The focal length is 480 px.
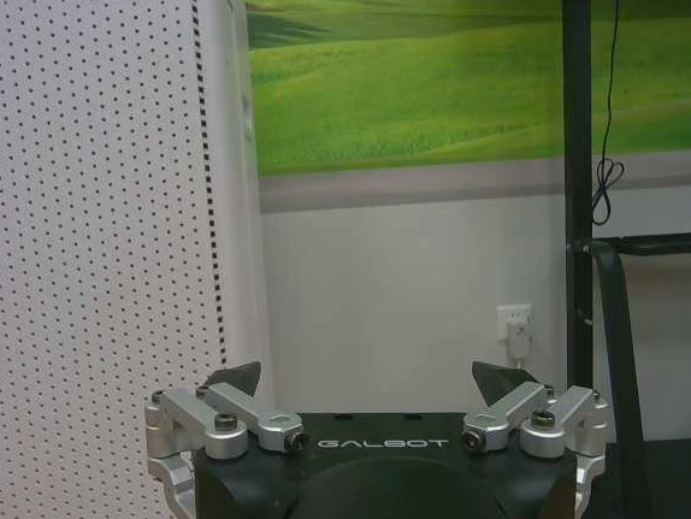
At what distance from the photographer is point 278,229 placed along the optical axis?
3.596 feet

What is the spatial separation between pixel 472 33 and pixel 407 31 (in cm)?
14.8

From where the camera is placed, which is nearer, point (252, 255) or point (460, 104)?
point (252, 255)

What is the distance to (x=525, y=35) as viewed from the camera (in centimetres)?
107.9

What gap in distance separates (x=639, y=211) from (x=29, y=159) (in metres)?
1.220

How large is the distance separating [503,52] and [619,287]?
57.8 centimetres

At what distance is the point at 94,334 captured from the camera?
2.004ft

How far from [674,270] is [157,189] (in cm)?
117.6

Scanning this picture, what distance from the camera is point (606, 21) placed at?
1082mm

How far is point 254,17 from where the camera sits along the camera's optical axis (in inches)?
41.29

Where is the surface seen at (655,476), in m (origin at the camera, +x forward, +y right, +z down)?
(1.000, 0.657, 0.460)

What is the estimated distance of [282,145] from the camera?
1.079 m

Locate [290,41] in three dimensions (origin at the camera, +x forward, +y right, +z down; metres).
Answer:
(1.060, -0.122, -0.486)

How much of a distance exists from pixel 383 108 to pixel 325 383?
2.148 ft

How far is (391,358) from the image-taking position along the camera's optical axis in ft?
3.731

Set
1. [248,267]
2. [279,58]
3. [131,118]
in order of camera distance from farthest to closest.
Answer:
[279,58]
[248,267]
[131,118]

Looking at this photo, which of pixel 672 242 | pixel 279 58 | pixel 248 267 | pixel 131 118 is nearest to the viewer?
pixel 131 118

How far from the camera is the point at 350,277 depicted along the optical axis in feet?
3.655

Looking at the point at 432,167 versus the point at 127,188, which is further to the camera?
the point at 432,167

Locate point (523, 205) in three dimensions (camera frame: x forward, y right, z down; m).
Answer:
(1.114, 0.416, -0.126)

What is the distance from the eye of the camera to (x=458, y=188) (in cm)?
110.4

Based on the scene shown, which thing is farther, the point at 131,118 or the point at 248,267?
the point at 248,267

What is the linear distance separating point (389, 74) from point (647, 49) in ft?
1.963
